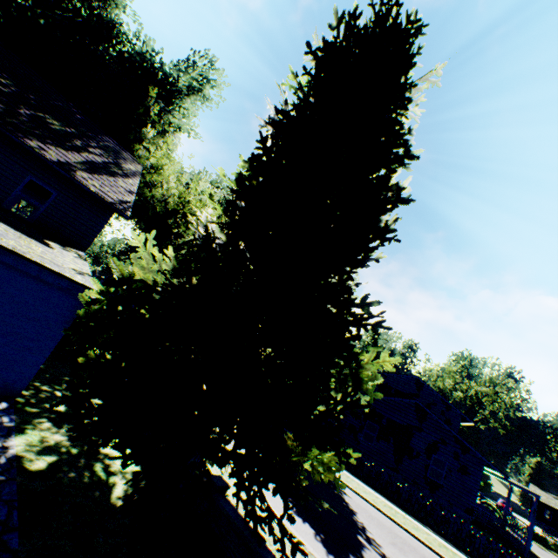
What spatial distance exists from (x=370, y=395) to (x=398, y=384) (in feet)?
102

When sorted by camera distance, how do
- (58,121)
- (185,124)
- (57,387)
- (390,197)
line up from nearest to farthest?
(390,197) < (57,387) < (58,121) < (185,124)

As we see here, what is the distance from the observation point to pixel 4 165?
10.4 meters

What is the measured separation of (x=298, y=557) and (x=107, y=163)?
1789 cm

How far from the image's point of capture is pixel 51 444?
656 cm

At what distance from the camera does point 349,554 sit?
27.7 feet

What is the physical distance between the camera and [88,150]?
13945 mm

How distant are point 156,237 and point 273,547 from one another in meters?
51.1

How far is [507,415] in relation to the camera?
74000mm

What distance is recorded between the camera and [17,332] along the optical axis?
7.51 m

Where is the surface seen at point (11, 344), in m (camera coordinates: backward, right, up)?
(-7.46, -7.15, -1.76)

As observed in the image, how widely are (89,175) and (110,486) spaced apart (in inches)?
486

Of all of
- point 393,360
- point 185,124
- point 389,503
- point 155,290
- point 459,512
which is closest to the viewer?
point 155,290

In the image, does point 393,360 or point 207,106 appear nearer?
point 393,360

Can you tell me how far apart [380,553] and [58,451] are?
10.6 m

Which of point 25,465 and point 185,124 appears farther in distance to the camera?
point 185,124

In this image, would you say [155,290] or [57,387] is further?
[57,387]

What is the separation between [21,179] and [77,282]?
6.22 m

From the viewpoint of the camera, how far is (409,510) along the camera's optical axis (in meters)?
16.0

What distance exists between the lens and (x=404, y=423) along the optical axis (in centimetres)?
2241

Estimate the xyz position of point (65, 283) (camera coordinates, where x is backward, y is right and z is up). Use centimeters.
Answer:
(-806, -616, -14)

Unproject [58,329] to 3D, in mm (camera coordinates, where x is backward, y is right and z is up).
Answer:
(-8125, -6411, -1460)

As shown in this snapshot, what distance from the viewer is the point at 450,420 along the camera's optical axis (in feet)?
97.0
